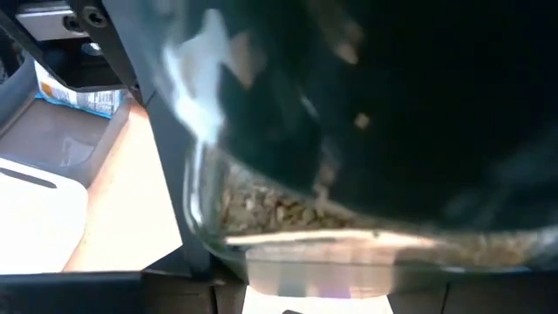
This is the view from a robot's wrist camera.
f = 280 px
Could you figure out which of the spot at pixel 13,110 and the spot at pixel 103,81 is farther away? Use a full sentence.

Between the spot at pixel 13,110 and the spot at pixel 103,81, the one lying at greater depth is the spot at pixel 13,110.

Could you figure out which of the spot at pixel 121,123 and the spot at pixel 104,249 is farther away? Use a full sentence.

Between the spot at pixel 121,123 and the spot at pixel 104,249, the one lying at greater depth is the spot at pixel 121,123.

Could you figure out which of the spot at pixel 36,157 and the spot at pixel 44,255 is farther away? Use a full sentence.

Between the spot at pixel 36,157 and the spot at pixel 44,255, the one lying at greater depth is the spot at pixel 36,157.

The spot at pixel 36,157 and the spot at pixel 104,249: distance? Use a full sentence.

The Euclidean distance from the spot at pixel 36,157 to the spot at pixel 104,249 measures 156 mm.

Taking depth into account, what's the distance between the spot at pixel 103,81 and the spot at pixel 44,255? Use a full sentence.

The real-world distance between the spot at pixel 103,81 and the spot at pixel 44,255 is approximately 318 mm.

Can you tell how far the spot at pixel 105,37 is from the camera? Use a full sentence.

From where the picture was taken, the spot at pixel 105,37 is about 80 mm away.

